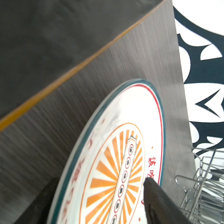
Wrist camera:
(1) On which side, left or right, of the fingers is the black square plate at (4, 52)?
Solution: left
